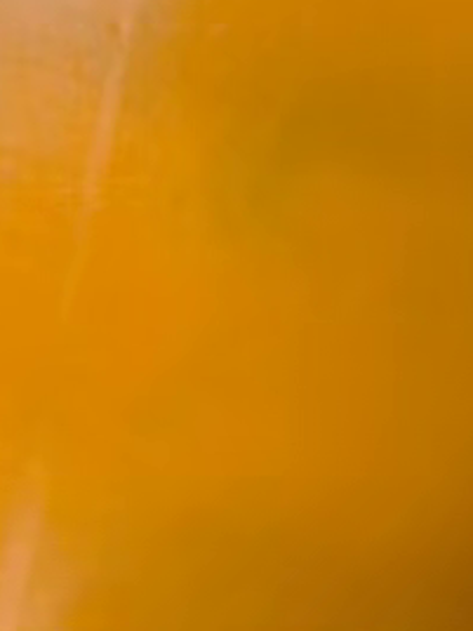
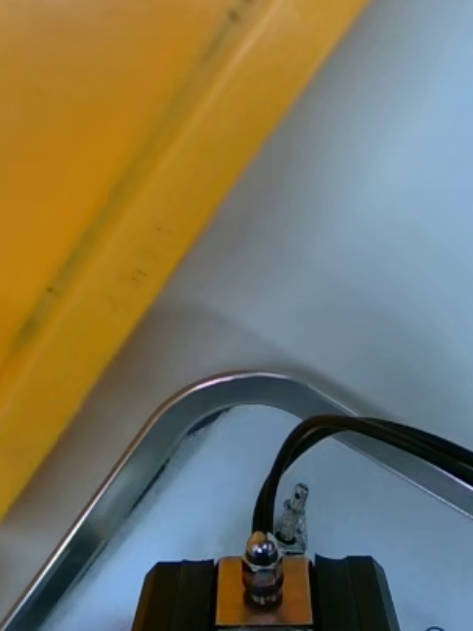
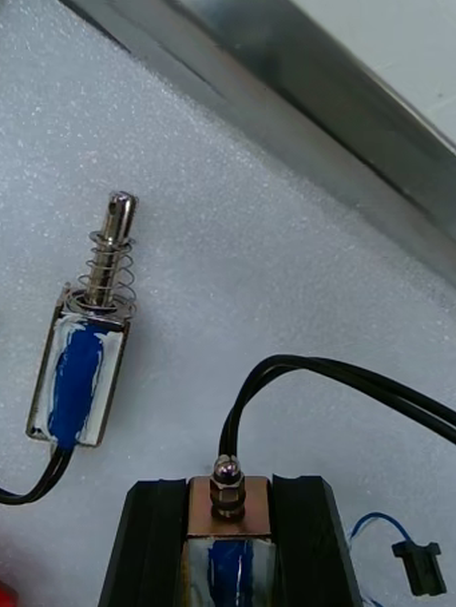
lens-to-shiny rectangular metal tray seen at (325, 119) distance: 8.2 cm
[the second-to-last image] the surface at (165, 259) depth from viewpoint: 14.0 cm
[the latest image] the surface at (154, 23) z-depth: 8.4 cm
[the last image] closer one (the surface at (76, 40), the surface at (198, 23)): the surface at (198, 23)
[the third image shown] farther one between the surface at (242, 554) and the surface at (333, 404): the surface at (333, 404)
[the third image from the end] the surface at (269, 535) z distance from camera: 19.5 cm
